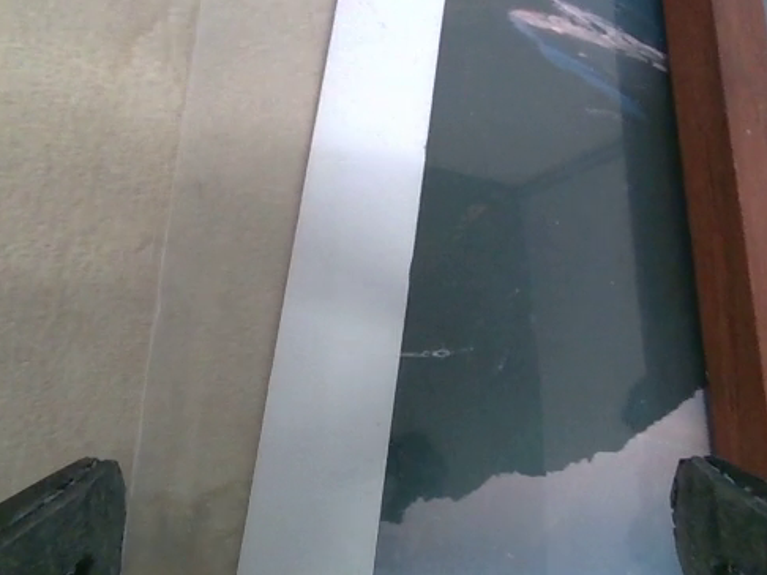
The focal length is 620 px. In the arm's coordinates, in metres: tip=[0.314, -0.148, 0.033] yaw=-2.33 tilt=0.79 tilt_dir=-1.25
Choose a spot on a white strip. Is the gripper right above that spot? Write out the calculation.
White strip: at (305, 571)
Where the gripper would land: (348, 483)
Error right in the image ≈ -0.007 m
Error up in the image ≈ -0.015 m
Image right, in the arm's axes = (cos(yaw), sin(yaw)) = (cos(-2.33), sin(-2.33)) = (-0.688, -0.725)
Image up, in the arm's axes = (-sin(yaw), cos(yaw)) = (0.725, -0.688)
Move = error right × image right + error up × image up = -0.007 × (-0.688, -0.725) + (-0.015) × (0.725, -0.688) = (-0.006, 0.015) m
New position = tip + move = (0.314, -0.148) + (-0.006, 0.015) = (0.308, -0.133) m
Length of the move = √((-0.006)² + 0.015²) = 0.016 m
Lined up (within 0.02 m)? 0.016 < 0.02, so yes
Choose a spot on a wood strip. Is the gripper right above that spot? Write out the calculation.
Wood strip: at (764, 384)
Where the gripper would land: (348, 483)
Error right in the image ≈ 0.097 m
Error up in the image ≈ 0.018 m
Image right, in the arm's axes = (cos(yaw), sin(yaw)) = (cos(-2.33), sin(-2.33)) = (-0.688, -0.725)
Image up, in the arm's axes = (-sin(yaw), cos(yaw)) = (0.725, -0.688)
Move = error right × image right + error up × image up = 0.097 × (-0.688, -0.725) + 0.018 × (0.725, -0.688) = (-0.054, -0.083) m
New position = tip + move = (0.314, -0.148) + (-0.054, -0.083) = (0.260, -0.231) m
Length of the move = √((-0.054)² + (-0.083)²) = 0.099 m
Lined up (within 0.02 m)? 0.099 ≥ 0.02, so no
